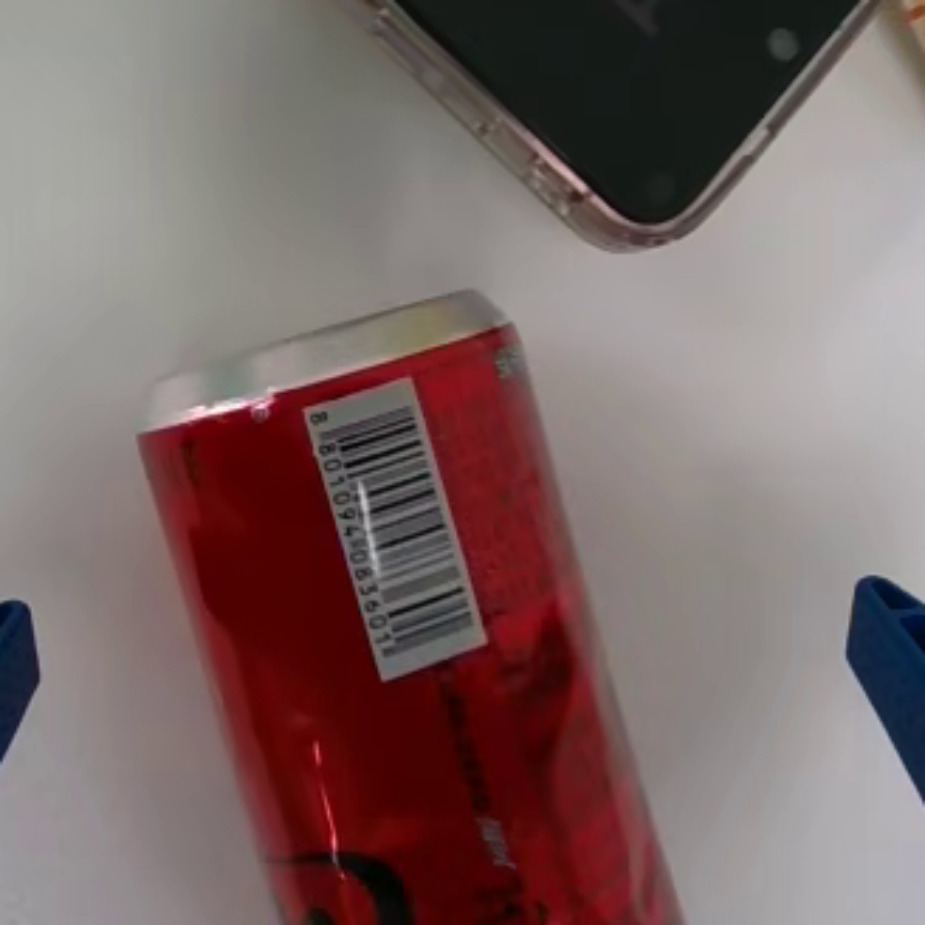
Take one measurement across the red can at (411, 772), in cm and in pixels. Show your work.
Physical size ≈ 4.6 cm
Edges: (255, 818), (615, 713)
Size in the image = √((615 − 255)² + (818 − 713)²) = 375 px
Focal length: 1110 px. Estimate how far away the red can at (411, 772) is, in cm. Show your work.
Depth = focal length × physical size / size in the image = 1110 × 4.6 / 375 = 13.6 cm
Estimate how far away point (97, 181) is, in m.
0.172
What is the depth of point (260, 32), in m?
0.180
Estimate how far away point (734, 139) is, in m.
0.155
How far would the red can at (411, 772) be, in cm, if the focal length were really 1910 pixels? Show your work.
Depth = focal length × physical size / size in the image = 1910 × 4.6 / 375 = 23.4 cm
